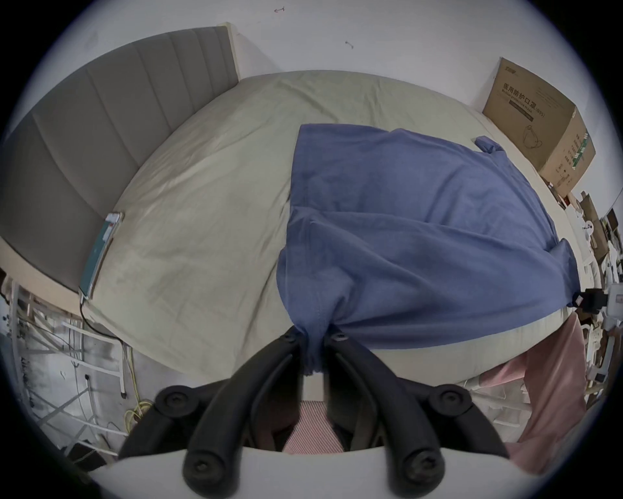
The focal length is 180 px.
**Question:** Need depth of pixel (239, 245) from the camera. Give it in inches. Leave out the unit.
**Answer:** 6.8

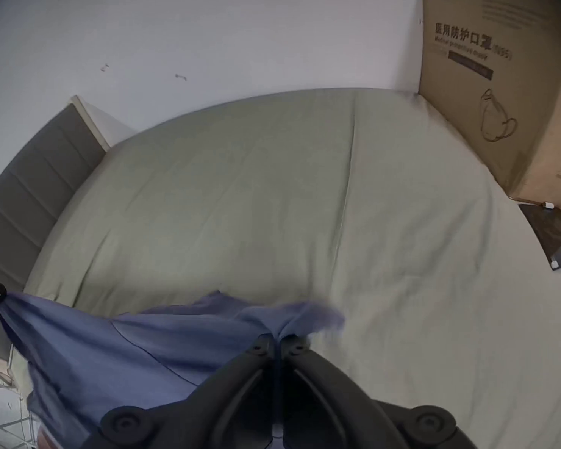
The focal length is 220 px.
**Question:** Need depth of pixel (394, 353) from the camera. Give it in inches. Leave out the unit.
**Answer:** 7.3

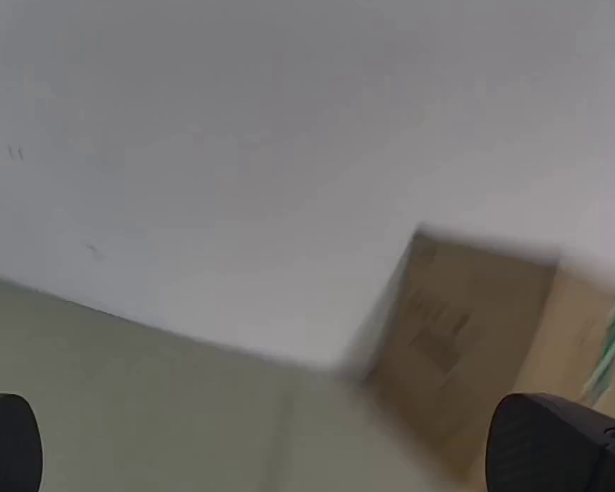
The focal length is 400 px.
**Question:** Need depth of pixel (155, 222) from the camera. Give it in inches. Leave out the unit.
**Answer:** 41.5

